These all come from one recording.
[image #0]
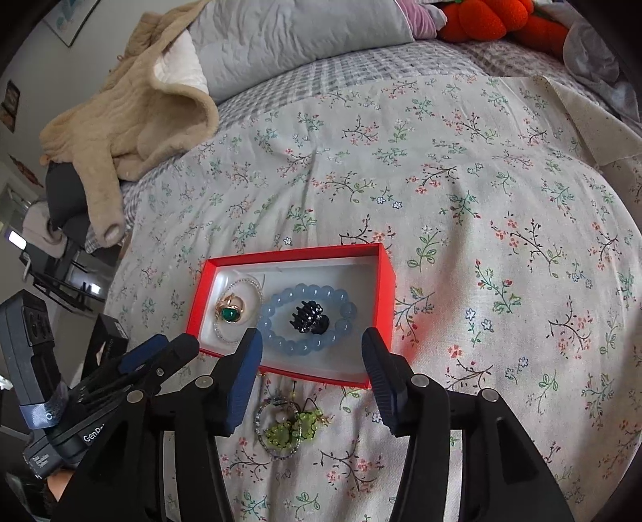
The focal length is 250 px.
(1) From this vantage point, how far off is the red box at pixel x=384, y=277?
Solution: 16.1cm.
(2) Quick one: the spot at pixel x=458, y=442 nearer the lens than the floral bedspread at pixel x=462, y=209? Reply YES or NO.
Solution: YES.
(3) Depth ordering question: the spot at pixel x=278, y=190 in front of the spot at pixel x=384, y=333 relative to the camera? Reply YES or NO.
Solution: NO.
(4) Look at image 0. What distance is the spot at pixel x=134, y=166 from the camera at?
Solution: 71.7cm.
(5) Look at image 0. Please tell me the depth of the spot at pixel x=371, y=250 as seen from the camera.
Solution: 16.7cm.
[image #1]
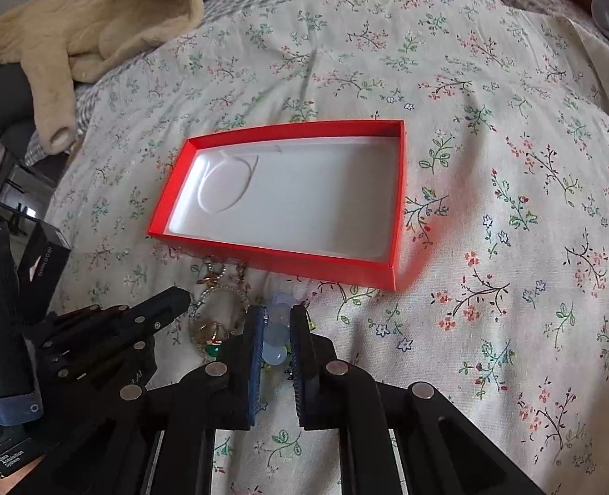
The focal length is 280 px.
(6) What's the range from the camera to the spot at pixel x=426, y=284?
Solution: 17.1cm.
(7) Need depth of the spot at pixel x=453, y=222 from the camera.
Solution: 18.0cm.
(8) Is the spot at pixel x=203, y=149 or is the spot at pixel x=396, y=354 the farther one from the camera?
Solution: The spot at pixel x=203, y=149.
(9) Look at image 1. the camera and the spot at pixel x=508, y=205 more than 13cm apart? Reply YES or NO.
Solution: YES.
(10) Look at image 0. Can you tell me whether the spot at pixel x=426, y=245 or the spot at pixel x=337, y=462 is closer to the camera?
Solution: The spot at pixel x=337, y=462.
